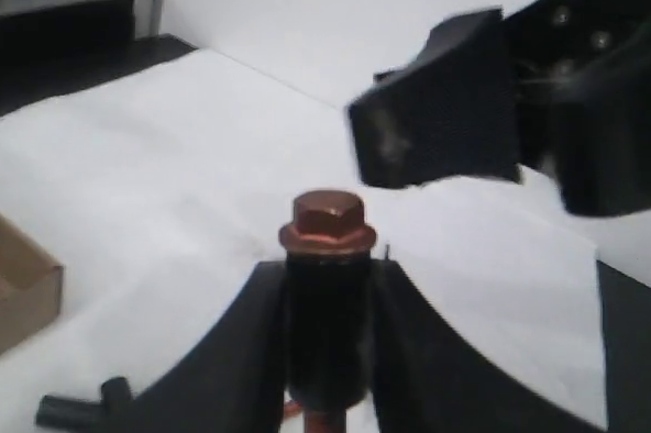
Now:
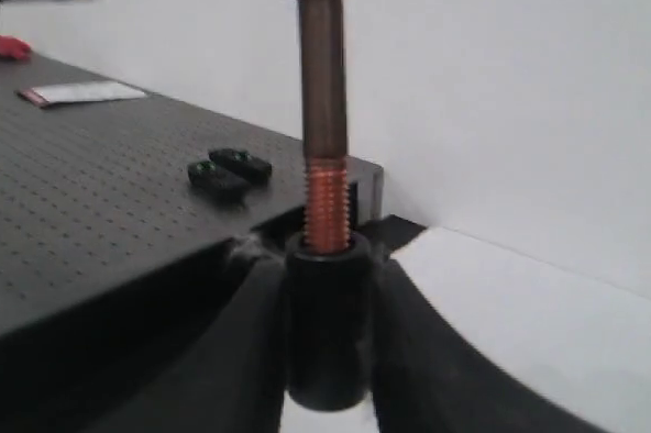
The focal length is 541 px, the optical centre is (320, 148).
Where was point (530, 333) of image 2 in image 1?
[261, 136]
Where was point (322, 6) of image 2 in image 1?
out of view
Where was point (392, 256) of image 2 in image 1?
[157, 68]
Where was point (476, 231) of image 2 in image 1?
[241, 57]
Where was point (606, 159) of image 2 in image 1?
[348, 2]
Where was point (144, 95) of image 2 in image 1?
out of view
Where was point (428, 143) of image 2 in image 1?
out of view
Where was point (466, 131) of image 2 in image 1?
out of view
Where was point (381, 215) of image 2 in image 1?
[158, 34]
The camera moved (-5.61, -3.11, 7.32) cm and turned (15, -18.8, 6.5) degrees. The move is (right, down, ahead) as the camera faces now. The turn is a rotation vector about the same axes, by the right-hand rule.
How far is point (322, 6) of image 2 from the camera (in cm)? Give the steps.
In image 1: out of view, so can't triangulate
Depth: about 10.3 cm
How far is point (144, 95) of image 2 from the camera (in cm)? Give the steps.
In image 1: out of view, so can't triangulate
Depth: about 102.3 cm
